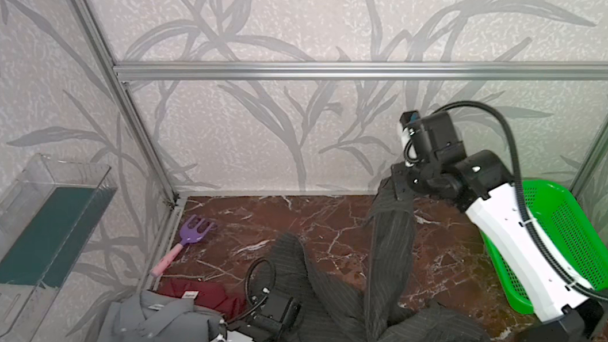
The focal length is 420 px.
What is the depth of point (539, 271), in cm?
53.5
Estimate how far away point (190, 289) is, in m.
1.020
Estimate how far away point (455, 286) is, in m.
1.050
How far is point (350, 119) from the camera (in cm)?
109.6
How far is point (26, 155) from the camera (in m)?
0.750
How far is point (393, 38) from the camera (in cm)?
94.3
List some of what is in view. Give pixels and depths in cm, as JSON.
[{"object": "purple pink toy rake", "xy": [190, 232], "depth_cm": 114.7}, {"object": "maroon folded shirt", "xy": [212, 295], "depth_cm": 101.8}]
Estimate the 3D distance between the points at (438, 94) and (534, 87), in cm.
23.1
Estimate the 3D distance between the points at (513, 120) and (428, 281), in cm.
48.3
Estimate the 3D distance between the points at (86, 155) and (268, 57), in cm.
45.2
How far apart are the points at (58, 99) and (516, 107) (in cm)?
102.4
